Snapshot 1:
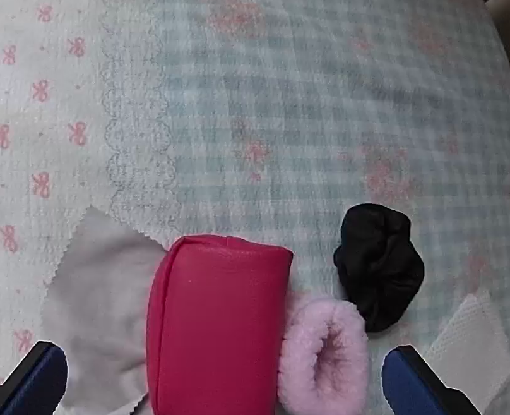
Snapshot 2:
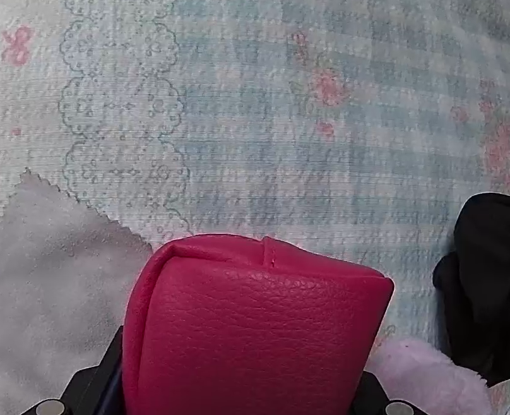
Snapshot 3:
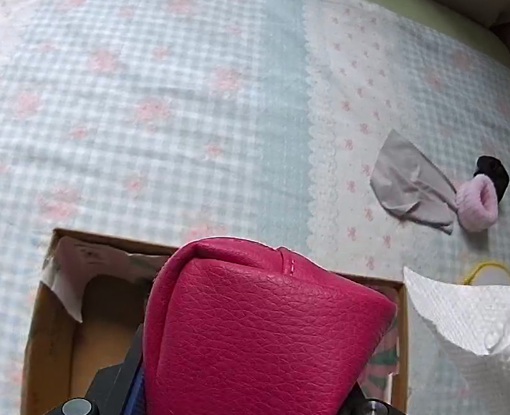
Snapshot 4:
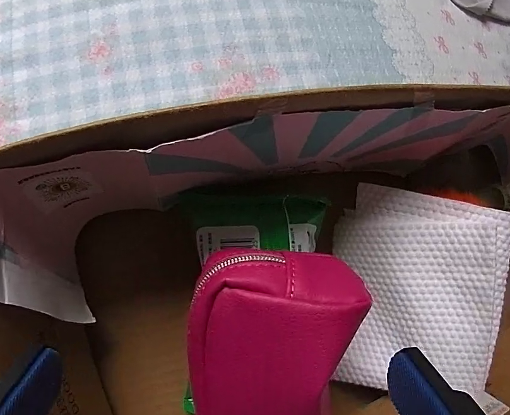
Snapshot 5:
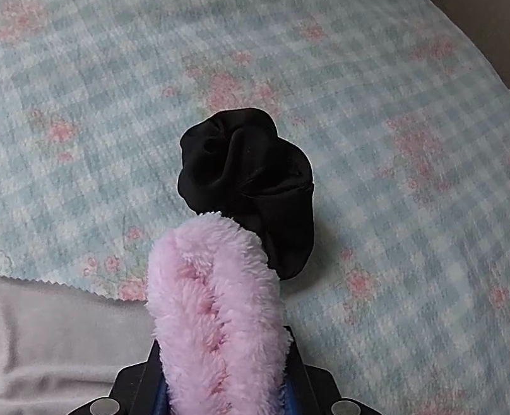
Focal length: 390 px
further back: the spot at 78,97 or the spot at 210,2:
the spot at 210,2
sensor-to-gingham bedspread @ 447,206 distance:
8 in
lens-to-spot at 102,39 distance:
8 in
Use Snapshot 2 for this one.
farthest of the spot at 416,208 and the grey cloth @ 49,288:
the spot at 416,208
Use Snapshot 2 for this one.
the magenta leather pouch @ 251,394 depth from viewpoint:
3 in
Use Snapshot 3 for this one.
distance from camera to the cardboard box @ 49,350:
11 in
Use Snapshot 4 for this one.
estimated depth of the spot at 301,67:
10 in
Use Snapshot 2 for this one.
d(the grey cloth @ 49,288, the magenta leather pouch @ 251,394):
3 in
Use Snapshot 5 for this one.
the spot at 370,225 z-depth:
8 in
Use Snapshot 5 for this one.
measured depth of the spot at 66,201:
7 in
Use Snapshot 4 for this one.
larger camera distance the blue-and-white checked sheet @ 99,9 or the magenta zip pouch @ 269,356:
the blue-and-white checked sheet
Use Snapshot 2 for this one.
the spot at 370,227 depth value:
5 in
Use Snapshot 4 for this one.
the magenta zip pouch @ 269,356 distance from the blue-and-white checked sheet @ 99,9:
9 in
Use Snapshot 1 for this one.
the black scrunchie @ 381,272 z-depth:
8 in
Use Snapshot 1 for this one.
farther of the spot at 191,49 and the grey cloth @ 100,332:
the spot at 191,49
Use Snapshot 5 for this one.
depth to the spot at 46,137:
7 in
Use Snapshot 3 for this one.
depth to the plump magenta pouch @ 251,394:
3 in
